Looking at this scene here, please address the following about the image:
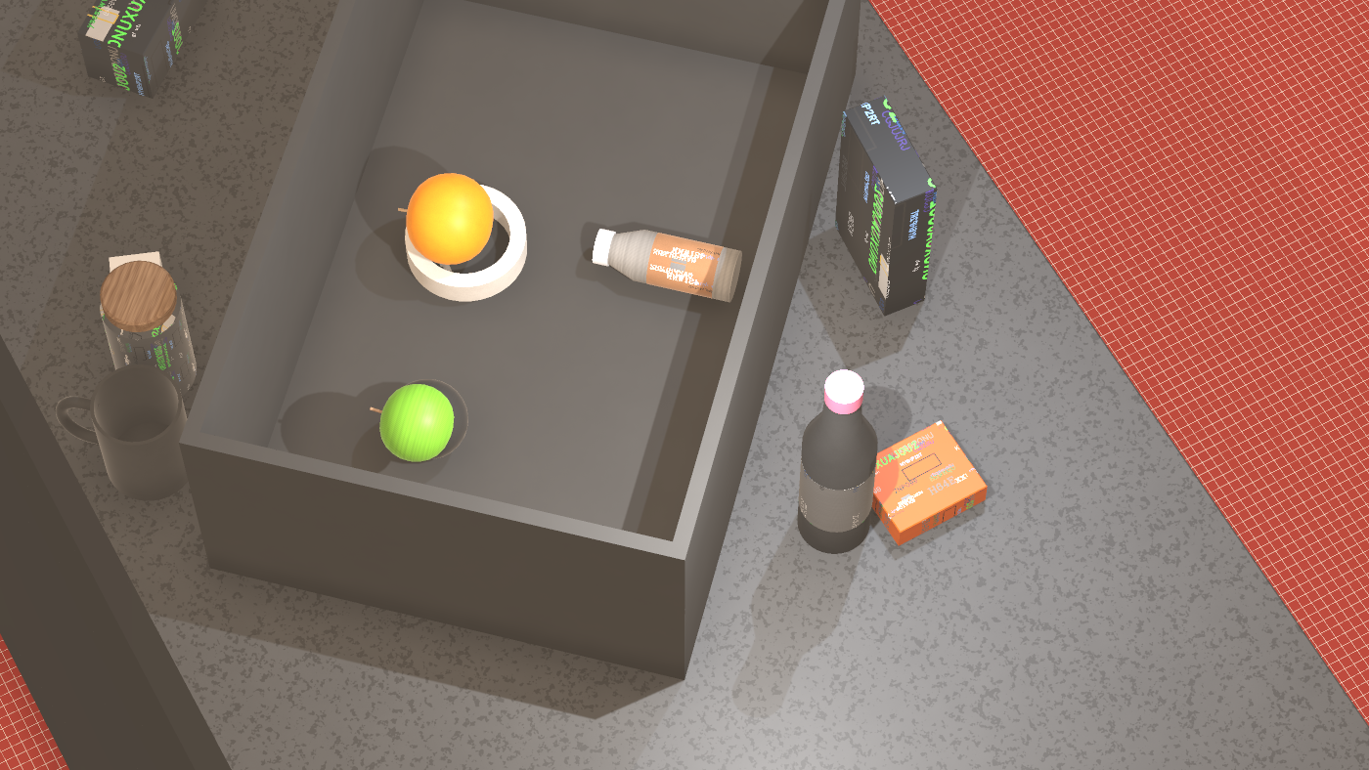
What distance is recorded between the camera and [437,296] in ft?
10.611

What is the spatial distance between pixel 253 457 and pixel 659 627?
34.6cm

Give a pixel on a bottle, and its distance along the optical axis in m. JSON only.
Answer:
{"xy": [671, 262], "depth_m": 3.202}

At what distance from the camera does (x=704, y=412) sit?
10.436 ft

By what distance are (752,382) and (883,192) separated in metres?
0.188

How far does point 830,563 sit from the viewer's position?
10.228 feet

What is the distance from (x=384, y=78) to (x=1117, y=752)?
0.859 metres

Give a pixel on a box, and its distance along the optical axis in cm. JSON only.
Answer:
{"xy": [885, 205], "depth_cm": 309.6}

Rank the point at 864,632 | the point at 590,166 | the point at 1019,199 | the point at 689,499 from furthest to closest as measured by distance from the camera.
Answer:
the point at 1019,199, the point at 590,166, the point at 864,632, the point at 689,499

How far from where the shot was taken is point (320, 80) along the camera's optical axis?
3080mm

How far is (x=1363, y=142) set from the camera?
420.4cm

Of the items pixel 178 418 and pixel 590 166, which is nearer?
pixel 178 418

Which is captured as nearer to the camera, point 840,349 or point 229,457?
point 229,457

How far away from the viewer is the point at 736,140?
3.309 metres

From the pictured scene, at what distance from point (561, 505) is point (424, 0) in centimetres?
51.7

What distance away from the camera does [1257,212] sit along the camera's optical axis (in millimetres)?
4161

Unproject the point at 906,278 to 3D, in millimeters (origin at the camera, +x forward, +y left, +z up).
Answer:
(3186, -186, 89)

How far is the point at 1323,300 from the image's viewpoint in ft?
13.477

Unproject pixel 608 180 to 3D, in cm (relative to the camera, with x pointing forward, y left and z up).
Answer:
(329.0, 6.5, 17.7)
